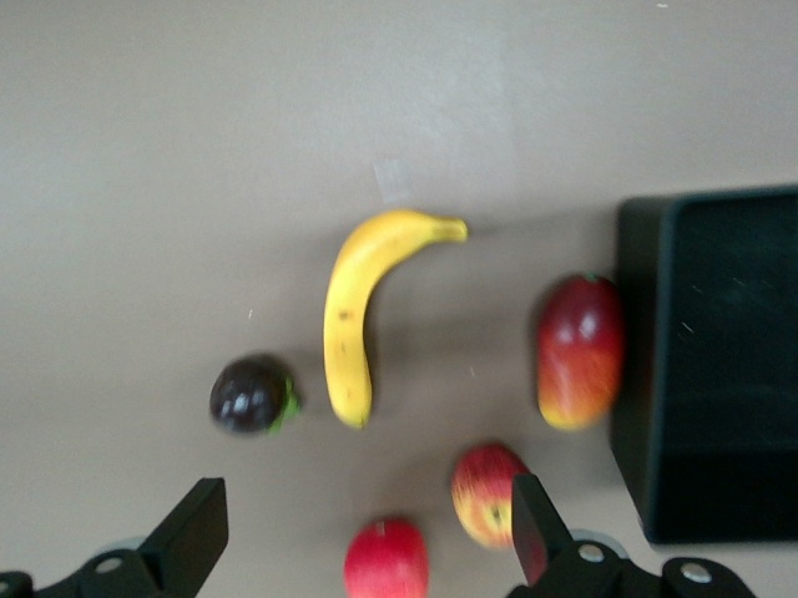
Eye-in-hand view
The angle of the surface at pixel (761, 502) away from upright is 3°.
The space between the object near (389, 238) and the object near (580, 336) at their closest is 7.4 cm.
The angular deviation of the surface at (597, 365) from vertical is 84°.
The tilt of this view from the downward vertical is 17°.
